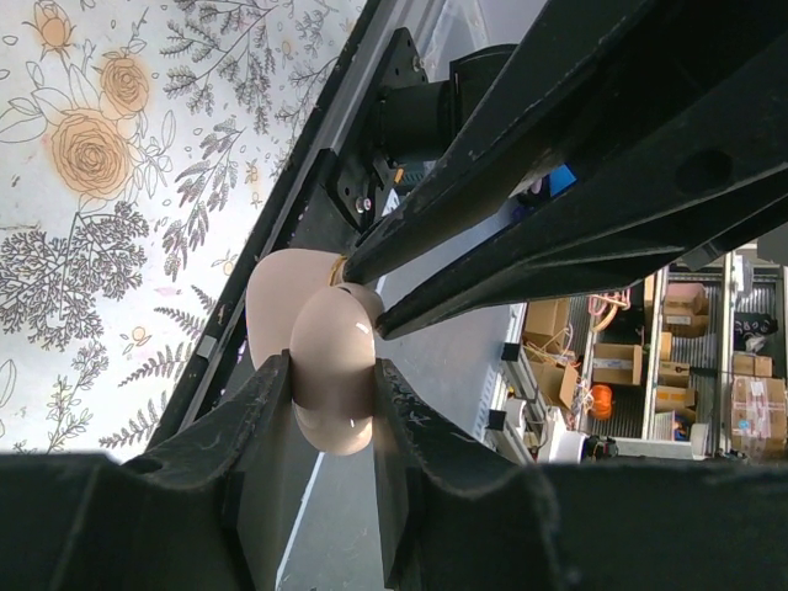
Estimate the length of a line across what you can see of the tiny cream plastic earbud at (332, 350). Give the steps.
Actual size: about 4.7 cm
Opposite edges: (325, 452), (338, 284)
Size in the image = sqrt((338 - 325)^2 + (452 - 284)^2) = 169 px
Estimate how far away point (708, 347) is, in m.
3.651
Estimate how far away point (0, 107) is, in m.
0.215
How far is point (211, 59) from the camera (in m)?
0.306
